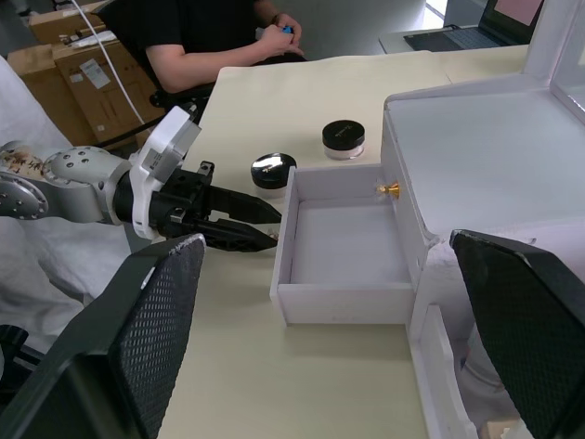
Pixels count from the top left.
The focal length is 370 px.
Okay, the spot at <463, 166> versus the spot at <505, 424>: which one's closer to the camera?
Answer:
the spot at <505, 424>
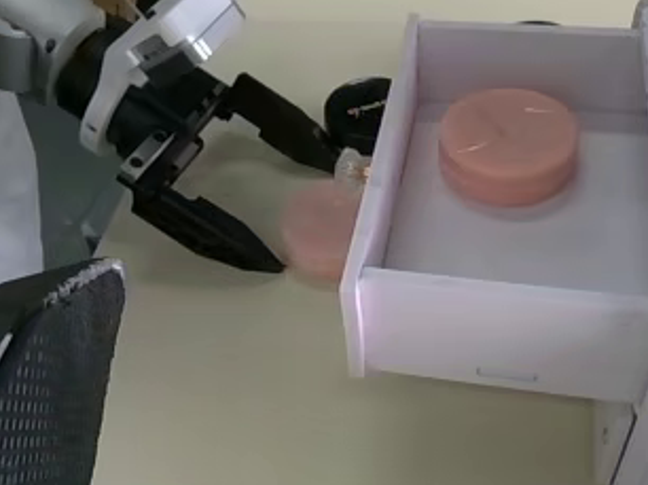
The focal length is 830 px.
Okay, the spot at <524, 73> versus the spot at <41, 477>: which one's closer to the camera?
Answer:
the spot at <41, 477>
